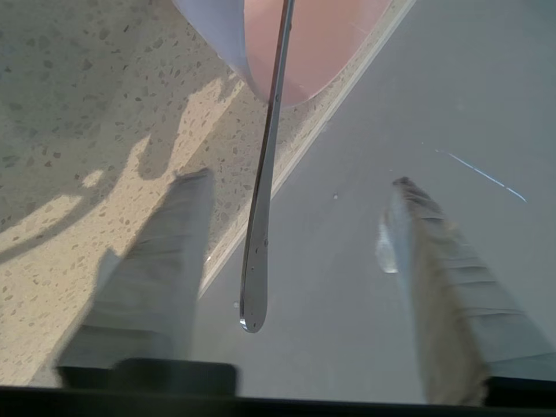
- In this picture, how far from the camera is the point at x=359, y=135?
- around 0.210 metres
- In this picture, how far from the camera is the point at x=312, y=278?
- around 0.202 metres
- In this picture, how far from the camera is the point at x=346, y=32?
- around 0.163 metres
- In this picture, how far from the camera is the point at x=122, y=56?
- around 0.126 metres
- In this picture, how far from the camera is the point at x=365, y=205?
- around 0.203 metres
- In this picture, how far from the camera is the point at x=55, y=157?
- around 0.127 metres
